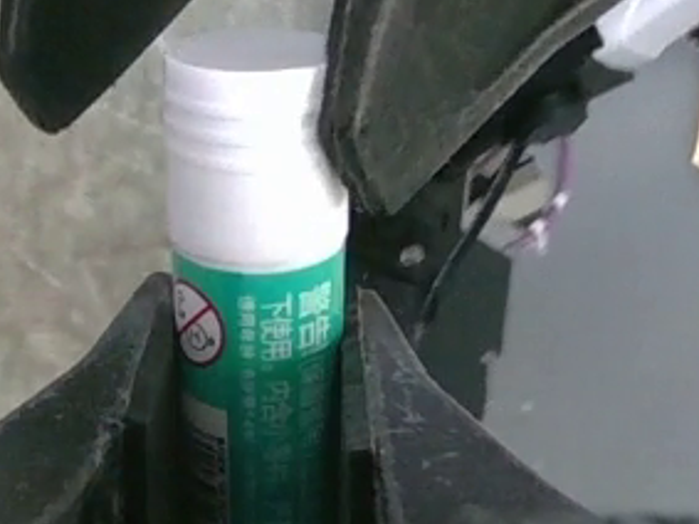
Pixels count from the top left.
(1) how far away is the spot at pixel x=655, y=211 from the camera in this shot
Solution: ~75.4 cm
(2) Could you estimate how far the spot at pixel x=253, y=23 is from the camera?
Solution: ~58.9 cm
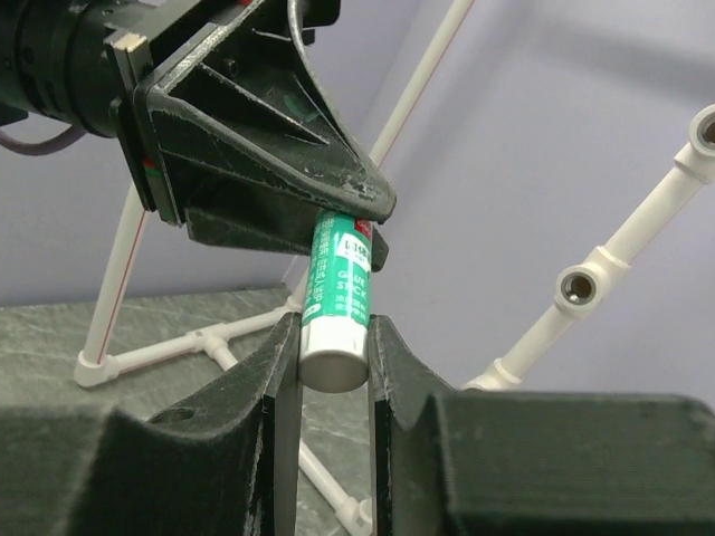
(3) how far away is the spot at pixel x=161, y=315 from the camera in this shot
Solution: ~79.9 cm
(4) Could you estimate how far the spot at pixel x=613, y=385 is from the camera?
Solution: ~61.3 cm
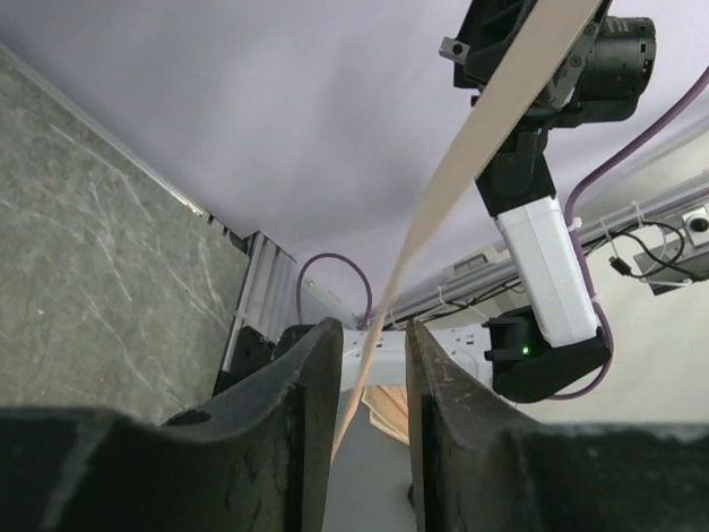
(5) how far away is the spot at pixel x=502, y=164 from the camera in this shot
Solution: ~37.1 cm
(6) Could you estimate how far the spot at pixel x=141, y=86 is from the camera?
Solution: ~66.5 cm
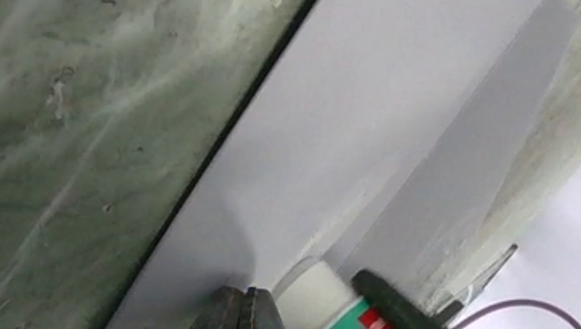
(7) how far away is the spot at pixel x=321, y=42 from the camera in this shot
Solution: ~10.8 cm
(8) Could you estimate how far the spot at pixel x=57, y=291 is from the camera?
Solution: ~9.6 cm
